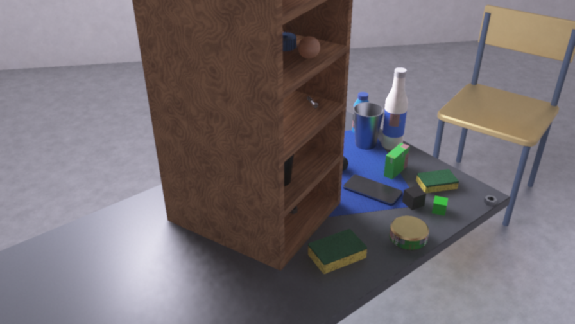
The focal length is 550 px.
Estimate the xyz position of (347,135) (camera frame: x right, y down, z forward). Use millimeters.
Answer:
(177, -79, 1625)

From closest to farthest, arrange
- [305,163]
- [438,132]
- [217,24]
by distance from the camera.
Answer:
[217,24] < [305,163] < [438,132]

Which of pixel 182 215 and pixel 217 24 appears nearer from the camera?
pixel 217 24

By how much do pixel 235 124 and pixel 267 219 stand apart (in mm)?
210

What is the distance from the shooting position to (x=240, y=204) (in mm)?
1126

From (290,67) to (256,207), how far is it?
0.288m

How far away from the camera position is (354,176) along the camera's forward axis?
4.704 ft

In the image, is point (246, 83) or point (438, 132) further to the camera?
point (438, 132)

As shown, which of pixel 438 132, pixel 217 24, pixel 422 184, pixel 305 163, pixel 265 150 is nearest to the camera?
pixel 217 24

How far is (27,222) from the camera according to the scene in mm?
2569

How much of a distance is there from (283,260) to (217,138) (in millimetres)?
298

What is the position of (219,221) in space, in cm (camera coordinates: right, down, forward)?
(-14.7, 12.9, 119.2)

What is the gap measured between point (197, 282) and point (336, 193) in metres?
0.397

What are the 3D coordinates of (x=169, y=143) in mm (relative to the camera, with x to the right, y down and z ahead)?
(-249, -39, 1157)

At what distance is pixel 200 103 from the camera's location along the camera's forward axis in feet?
3.435

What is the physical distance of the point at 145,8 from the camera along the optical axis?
1.005 m

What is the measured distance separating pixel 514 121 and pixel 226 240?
1691mm

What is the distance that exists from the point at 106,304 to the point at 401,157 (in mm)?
794

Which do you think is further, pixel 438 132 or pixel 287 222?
pixel 438 132

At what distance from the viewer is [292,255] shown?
1194mm

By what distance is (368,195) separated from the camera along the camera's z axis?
136.7cm

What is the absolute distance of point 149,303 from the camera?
108.9 cm

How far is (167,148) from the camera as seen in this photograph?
1.167 m
